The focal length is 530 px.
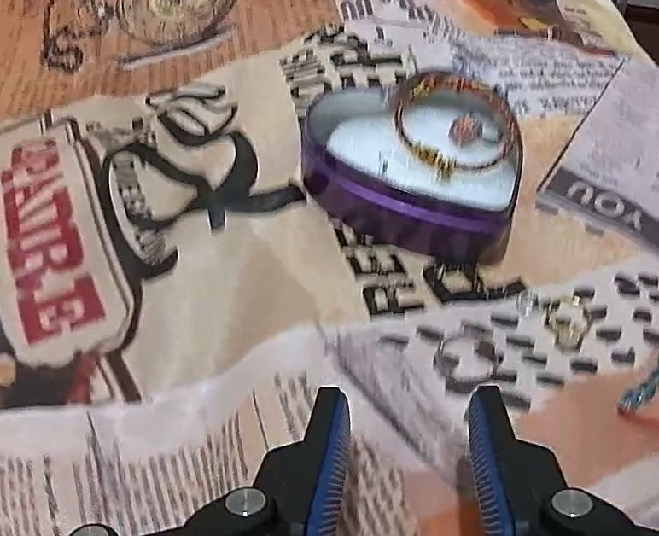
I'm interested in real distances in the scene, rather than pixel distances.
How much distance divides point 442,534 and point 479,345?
0.072 meters

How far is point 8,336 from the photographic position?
18.9cm

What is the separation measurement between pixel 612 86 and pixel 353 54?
17.7 cm

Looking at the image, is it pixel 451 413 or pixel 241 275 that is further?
pixel 241 275

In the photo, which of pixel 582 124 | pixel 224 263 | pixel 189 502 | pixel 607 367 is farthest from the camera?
pixel 582 124

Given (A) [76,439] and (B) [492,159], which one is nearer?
(A) [76,439]

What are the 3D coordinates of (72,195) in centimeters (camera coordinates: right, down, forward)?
(-12.8, -3.5, 23.6)

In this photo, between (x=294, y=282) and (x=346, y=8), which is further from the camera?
(x=346, y=8)

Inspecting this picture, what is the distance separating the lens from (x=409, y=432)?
0.516ft

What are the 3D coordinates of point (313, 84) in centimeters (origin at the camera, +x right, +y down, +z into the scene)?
(-1.1, -9.9, 27.4)

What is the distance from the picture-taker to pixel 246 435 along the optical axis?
0.160 m

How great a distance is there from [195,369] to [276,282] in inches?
1.77

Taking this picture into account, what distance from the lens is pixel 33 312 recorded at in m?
0.199

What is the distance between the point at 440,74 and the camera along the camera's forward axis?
25.0 cm

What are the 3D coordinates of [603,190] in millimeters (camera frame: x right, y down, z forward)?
(139, -40, 240)

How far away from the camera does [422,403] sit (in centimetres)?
16.4

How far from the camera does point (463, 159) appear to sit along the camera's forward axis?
0.222m

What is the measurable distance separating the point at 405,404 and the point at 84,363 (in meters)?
0.125

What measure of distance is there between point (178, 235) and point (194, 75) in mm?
265

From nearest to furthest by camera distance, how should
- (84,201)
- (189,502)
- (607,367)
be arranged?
(189,502) < (607,367) < (84,201)

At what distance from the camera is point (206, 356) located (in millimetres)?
189

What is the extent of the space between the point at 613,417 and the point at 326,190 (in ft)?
0.473

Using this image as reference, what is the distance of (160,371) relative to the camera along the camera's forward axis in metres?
0.189
